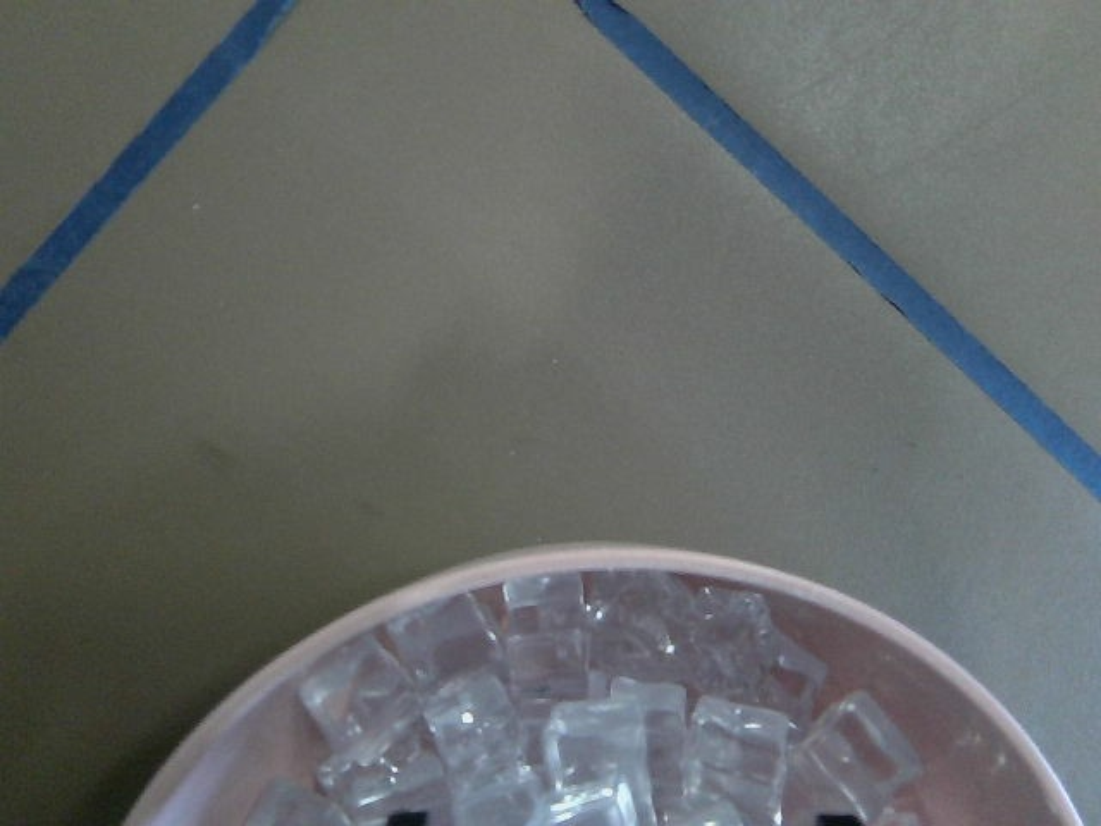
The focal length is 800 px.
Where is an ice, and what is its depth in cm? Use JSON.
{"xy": [740, 740], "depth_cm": 19.0}
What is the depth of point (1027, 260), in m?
0.24
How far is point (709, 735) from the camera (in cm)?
19.0
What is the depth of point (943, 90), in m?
0.24
